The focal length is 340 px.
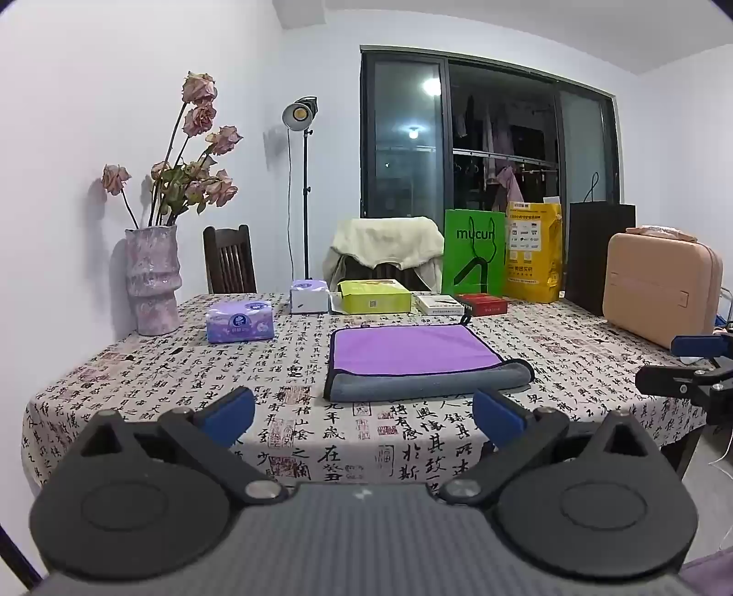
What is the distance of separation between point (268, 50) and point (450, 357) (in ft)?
7.10

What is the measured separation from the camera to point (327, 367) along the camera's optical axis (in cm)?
53.8

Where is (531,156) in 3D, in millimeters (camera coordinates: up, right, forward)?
(1551, 1743, 3014)

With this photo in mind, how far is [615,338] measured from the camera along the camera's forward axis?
0.62 metres

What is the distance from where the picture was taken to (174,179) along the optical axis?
0.56 metres

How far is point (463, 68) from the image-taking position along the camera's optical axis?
7.387 ft

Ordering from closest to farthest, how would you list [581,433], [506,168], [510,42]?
[581,433]
[510,42]
[506,168]

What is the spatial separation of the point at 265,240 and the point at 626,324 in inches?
71.34

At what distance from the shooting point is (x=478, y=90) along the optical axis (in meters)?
2.71

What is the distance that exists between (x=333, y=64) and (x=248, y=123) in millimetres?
1045

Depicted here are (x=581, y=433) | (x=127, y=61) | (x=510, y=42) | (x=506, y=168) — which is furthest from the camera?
(x=506, y=168)

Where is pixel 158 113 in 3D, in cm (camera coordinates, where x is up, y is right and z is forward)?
(53.2, -56.9, 71.3)

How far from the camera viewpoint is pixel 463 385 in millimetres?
444

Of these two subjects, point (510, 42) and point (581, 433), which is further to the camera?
point (510, 42)

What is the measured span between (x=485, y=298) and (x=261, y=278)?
1.31 meters

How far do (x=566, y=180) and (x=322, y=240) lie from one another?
2.08 metres

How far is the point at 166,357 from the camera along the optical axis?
1.799 ft

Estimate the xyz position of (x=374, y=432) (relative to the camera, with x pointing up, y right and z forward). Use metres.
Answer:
(-0.141, 0.012, 0.364)

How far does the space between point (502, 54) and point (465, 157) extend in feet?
3.81

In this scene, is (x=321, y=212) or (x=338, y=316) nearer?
(x=338, y=316)

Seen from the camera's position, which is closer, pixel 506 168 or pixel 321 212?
pixel 321 212

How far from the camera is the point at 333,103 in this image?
213.3cm

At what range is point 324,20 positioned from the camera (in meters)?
1.91
